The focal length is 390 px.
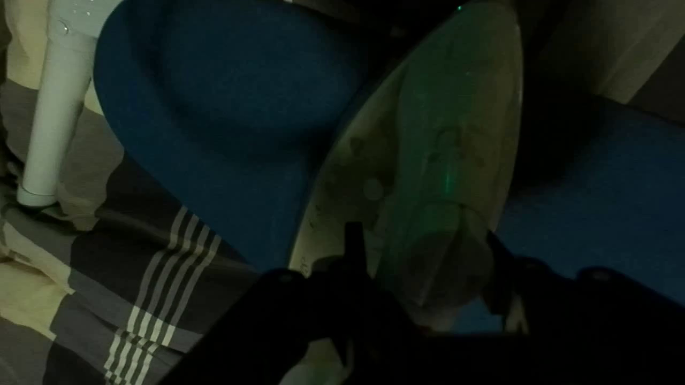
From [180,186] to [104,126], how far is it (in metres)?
0.074

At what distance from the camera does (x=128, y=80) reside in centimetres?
24.5

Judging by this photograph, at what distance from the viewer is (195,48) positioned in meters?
0.231

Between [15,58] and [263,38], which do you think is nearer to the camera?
[263,38]

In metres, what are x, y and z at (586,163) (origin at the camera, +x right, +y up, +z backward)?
(0.142, 0.019, -0.230)

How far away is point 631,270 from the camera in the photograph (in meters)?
0.250

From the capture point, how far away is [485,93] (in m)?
0.138

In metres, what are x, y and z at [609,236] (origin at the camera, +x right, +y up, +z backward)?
(0.164, -0.025, -0.243)

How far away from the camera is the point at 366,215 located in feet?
0.588

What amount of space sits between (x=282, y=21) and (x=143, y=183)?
15.7cm

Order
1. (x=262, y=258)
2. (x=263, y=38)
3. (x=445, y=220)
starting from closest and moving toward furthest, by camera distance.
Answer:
(x=445, y=220)
(x=263, y=38)
(x=262, y=258)

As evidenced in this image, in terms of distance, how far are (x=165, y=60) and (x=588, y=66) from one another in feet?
0.799

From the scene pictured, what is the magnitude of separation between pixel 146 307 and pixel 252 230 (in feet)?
0.400

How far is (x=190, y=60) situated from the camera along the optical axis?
0.234m

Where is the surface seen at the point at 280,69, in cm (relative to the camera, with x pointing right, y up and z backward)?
(-3.7, 7.4, -22.9)

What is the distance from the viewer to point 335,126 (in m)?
0.234

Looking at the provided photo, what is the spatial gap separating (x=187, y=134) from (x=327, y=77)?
0.329ft

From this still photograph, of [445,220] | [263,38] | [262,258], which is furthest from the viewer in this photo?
[262,258]

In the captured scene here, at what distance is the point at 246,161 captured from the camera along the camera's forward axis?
0.841ft

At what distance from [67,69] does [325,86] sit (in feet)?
0.630

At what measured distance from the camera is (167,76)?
0.789ft

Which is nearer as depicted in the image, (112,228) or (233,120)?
(233,120)
